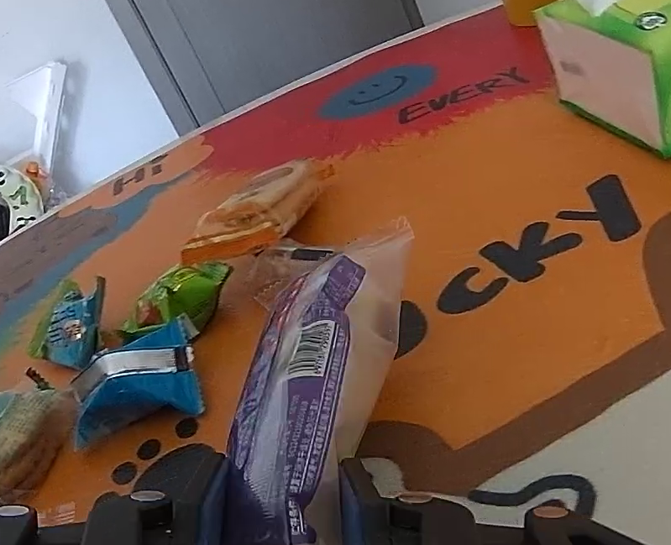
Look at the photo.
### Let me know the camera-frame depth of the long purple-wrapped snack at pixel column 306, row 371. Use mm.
I'd say 136 mm.

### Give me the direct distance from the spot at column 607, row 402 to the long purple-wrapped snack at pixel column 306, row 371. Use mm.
That's roughly 96 mm.

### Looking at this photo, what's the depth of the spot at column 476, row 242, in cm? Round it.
It's roughly 26 cm from the lens.

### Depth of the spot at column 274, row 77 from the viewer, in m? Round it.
It's 1.91 m away.

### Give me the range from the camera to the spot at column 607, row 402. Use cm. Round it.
I'd estimate 17 cm.

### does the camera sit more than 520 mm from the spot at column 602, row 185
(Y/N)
N

